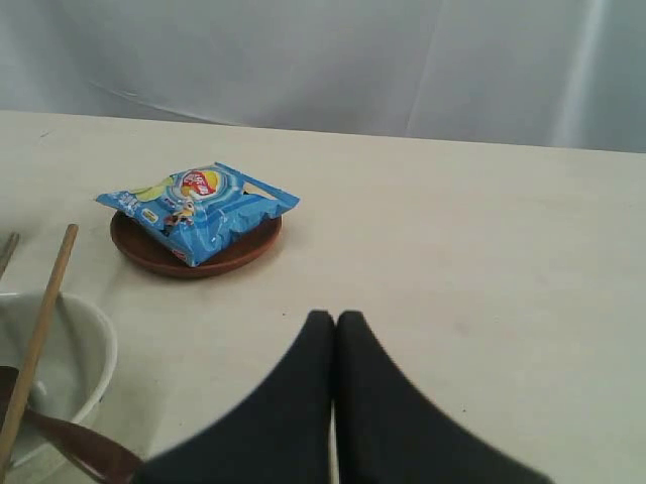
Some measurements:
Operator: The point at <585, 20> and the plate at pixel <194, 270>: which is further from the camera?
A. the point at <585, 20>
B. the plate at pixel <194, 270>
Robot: A.
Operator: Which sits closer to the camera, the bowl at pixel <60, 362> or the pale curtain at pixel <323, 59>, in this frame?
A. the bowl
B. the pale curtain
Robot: A.
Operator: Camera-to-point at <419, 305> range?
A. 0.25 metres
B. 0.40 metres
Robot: B.
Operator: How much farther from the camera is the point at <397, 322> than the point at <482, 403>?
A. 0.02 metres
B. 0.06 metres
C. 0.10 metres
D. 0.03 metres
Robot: B.
